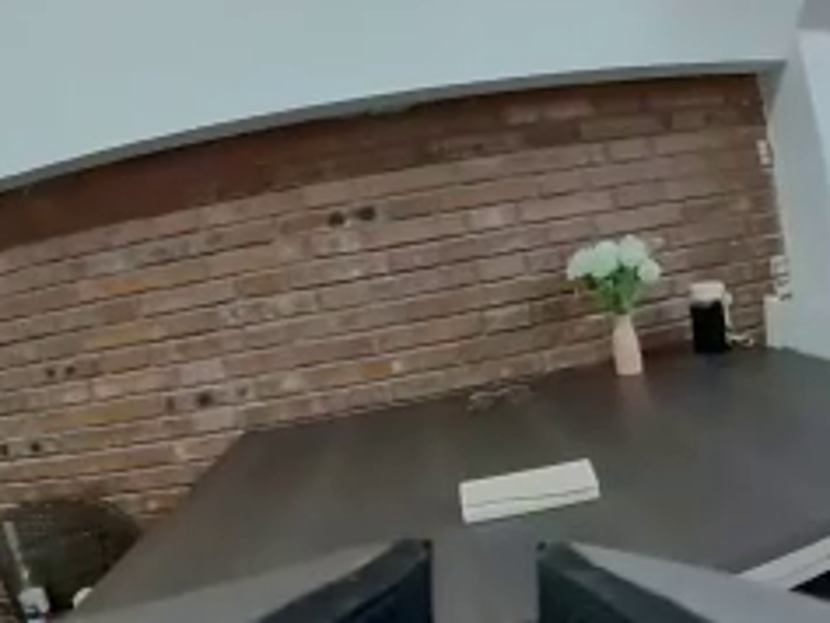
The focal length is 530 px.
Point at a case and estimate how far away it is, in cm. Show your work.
Pixel: (527, 488)
Edges: (459, 504), (597, 479)
Apparent size = √((597 - 459)² + (504 - 479)²) = 140 px
True size ≈ 16.6 cm
Distance from the camera = focal length · true size / apparent size = 530 · 16.6 / 140 = 62.8 cm
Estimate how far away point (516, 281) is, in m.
1.209
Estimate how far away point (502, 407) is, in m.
1.019
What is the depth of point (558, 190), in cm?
121.8
